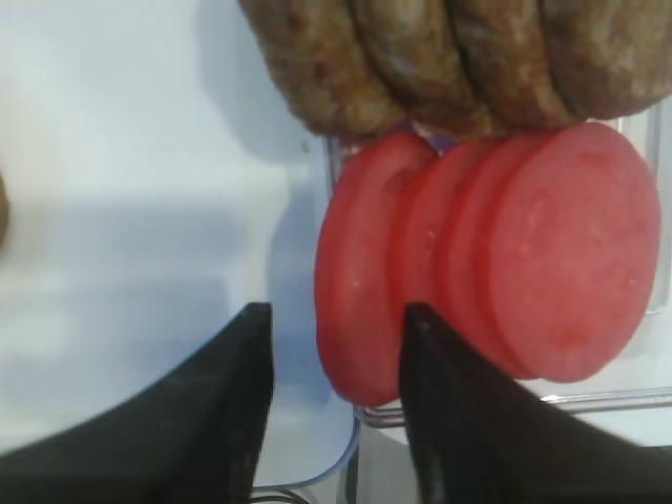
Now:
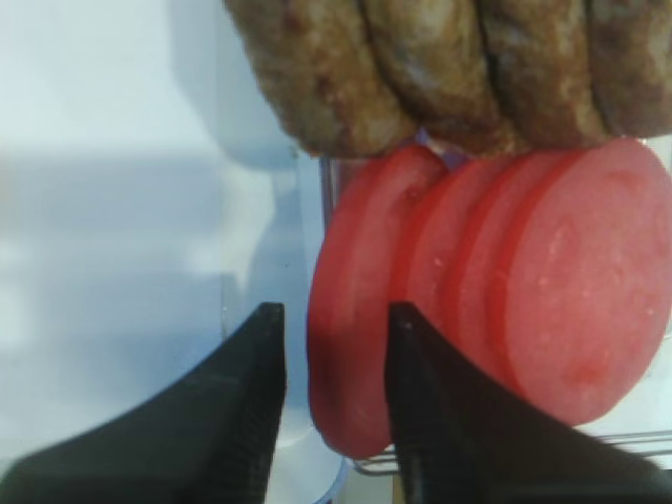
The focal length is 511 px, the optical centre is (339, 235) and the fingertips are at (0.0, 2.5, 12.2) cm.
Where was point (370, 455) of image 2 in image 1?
[377, 404]
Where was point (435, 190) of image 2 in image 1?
[425, 170]
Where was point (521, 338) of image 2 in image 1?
[506, 299]
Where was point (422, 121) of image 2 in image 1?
[409, 107]
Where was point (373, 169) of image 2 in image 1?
[368, 150]
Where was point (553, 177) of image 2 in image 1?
[529, 156]
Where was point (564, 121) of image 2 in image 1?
[528, 101]
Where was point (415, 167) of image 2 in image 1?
[408, 151]
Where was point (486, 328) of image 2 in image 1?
[474, 290]
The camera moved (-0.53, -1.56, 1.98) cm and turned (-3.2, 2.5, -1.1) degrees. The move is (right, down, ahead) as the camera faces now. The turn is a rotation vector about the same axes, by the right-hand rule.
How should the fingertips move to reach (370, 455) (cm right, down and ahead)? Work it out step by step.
Match in image 1: (377, 404)
Lens distortion: small
Without the rotation = (377, 404) rotated by (3.2, -2.5, 1.1) degrees = (351, 373)
Shift in y = 373 - 455 = -82 px
Pixels from centre = 373 - 235 = 138 px
Depth = (focal length · move down - pixels from centre · move ahead) / shift = (511 · (-1.56) - 138 · 1.98) / (-82) = (-797.16 - 273.24) / (-82) = -1070.4 / (-82) = 13.1 cm
Right of the camera = (x - centre x) · depth / focal length = (370 - 339) · 13.1 / 511 = 0.8 cm
Down from the camera = (y - centre y) · depth / focal length = (455 - 235) · 13.1 / 511 = 5.6 cm
From the fingertips = (right, down, depth) - fingertips = (0.8, 5.6, 13.1) - (0.0, 2.5, 12.2) = (0.8, 3.1, 0.9) cm
If I closed now, would that point be between the fingertips? no
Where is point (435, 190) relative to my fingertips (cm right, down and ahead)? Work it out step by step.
Match in image 1: (425, 170)
Lens distortion: small
Without the rotation = (425, 170) rotated by (3.2, -2.5, 1.1) degrees = (404, 143)
Shift in y = 143 - 190 = -47 px
Pixels from centre = 143 - 235 = -92 px
Depth = (focal length · move down - pixels from centre · move ahead) / shift = (511 · (-1.56) - (-92) · 1.98) / (-47) = (-797.16 - (-182.16)) / (-47) = -615 / (-47) = 13.1 cm
Right of the camera = (x - centre x) · depth / focal length = (435 - 339) · 13.1 / 511 = 2.5 cm
Down from the camera = (y - centre y) · depth / focal length = (190 - 235) · 13.1 / 511 = -1.2 cm
From the fingertips = (right, down, depth) - fingertips = (2.5, -1.2, 13.1) - (0.0, 2.5, 12.2) = (2.5, -3.7, 0.9) cm
If I closed now, would that point be between the fingertips? no
